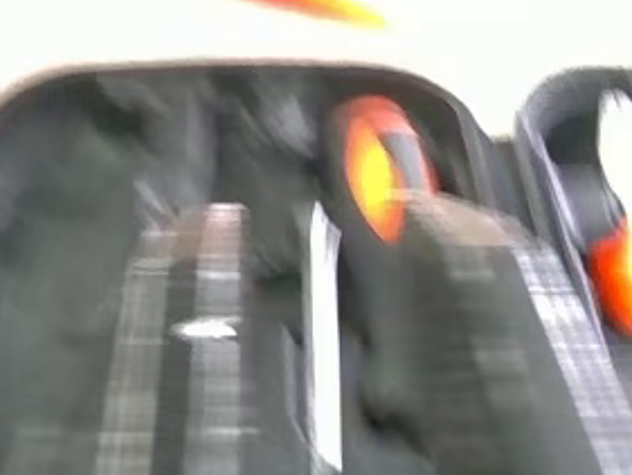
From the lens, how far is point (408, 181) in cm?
22.1

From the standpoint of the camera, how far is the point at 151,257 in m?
0.080

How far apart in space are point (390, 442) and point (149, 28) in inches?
6.54

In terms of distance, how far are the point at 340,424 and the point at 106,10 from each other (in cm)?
17.5

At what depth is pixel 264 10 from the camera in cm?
29.4

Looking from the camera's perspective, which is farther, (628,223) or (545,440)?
(628,223)

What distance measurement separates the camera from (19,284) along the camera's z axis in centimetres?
21.6

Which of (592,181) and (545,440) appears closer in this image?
(545,440)

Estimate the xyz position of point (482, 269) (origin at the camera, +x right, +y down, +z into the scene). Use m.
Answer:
(0.014, 0.003, 0.079)

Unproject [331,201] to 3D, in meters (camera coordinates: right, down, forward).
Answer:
(0.004, -0.009, 0.224)

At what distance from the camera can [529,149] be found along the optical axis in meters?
0.227

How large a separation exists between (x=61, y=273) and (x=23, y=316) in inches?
0.57

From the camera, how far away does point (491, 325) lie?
7.4 centimetres

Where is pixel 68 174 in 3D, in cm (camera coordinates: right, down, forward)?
(-6.7, -1.7, 23.7)

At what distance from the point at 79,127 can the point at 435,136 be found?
9.7 cm

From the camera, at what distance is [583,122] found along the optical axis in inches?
9.38

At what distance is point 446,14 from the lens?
289 mm

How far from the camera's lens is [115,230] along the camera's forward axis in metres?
0.226

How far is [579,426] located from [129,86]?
196mm

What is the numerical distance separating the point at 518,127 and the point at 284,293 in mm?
76
